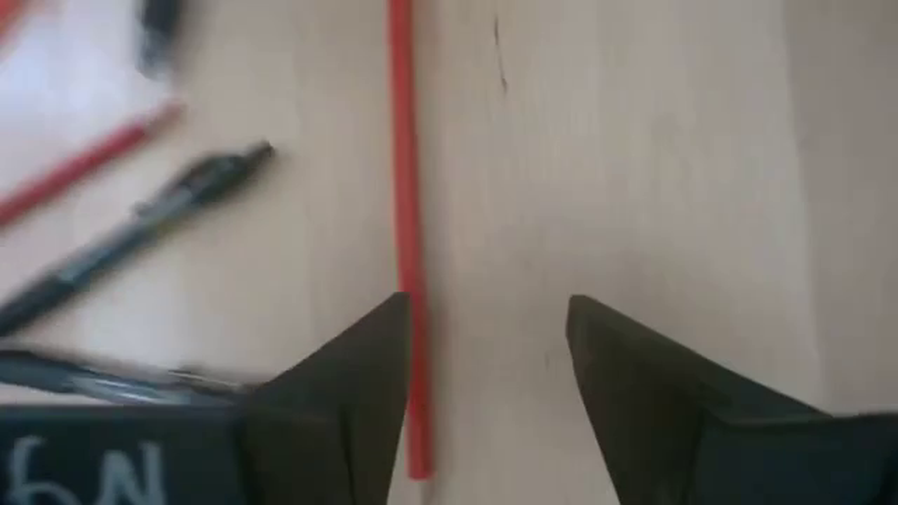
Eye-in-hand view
1. Measure the gap from the fingertips to the red pencil near <38, 190>. Answer in cm. Return JSON.
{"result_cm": 17.7}
